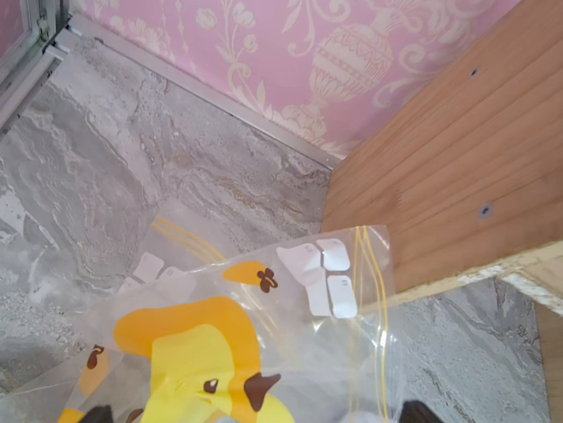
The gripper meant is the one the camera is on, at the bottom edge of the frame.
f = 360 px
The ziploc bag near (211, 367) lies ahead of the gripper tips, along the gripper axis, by 2 inches.
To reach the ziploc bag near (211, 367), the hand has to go left.
